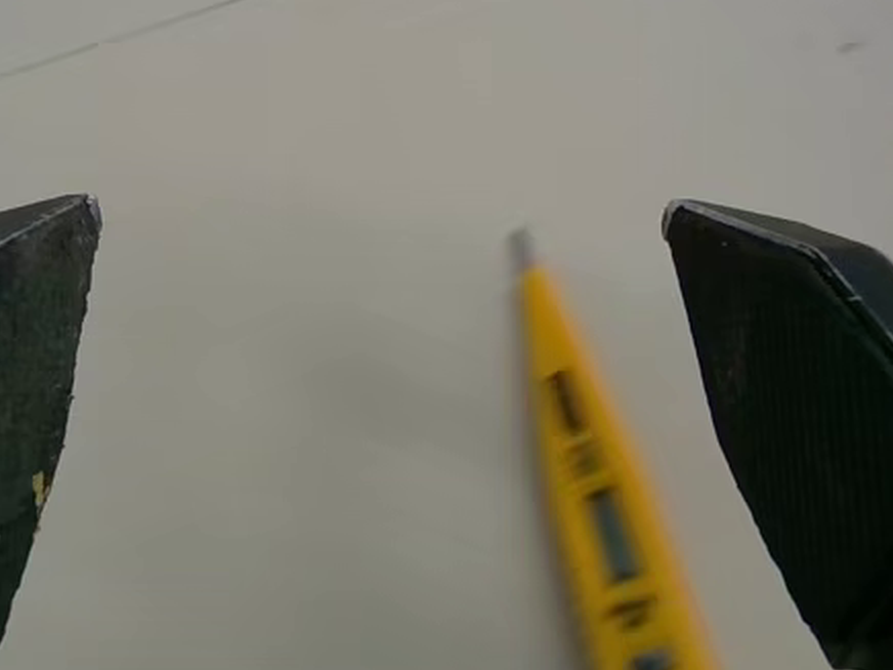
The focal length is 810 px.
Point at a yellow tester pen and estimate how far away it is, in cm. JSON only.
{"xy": [631, 601], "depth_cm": 14.6}
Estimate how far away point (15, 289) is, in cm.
7.3
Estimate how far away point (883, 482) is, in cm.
6.2
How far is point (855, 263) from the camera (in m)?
0.069
